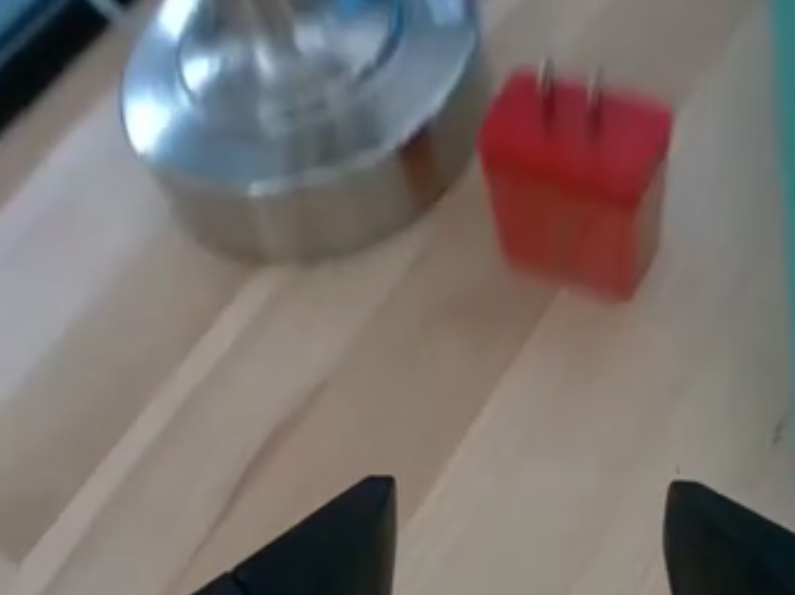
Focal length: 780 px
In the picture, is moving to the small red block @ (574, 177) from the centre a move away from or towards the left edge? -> away from
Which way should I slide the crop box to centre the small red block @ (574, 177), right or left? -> right
